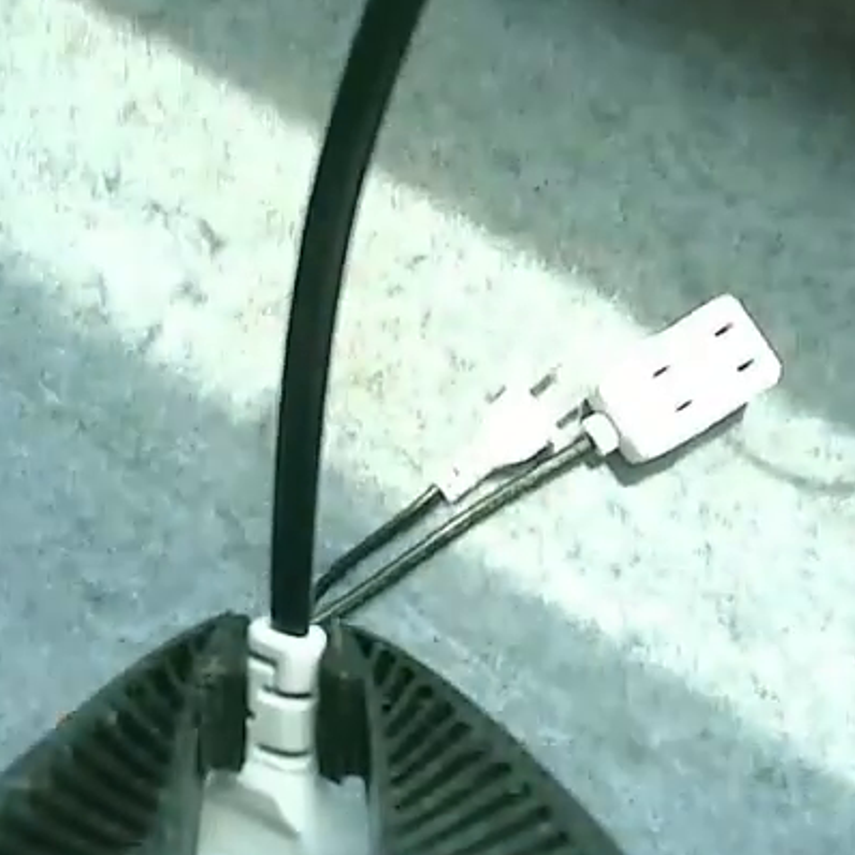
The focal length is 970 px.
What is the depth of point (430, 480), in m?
0.294
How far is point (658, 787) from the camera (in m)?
0.286
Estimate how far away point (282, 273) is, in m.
0.300
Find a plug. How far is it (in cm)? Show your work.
Pixel: (690, 374)
Edges: (591, 439), (759, 332)
Size in the image = sqrt((759 - 591)^2 + (439 - 332)^2) = 199 px
True size ≈ 5.7 cm
Distance from the camera = focal length * true size / size in the image = 970 * 5.7 / 199 = 27.8 cm
